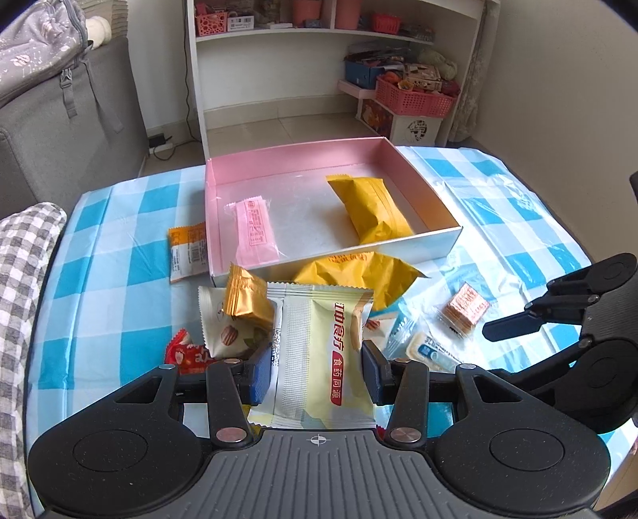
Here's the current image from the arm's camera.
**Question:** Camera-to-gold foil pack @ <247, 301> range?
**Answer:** 0.199 metres

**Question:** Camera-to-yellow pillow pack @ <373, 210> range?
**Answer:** 0.293 metres

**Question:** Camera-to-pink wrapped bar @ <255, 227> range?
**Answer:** 0.292 metres

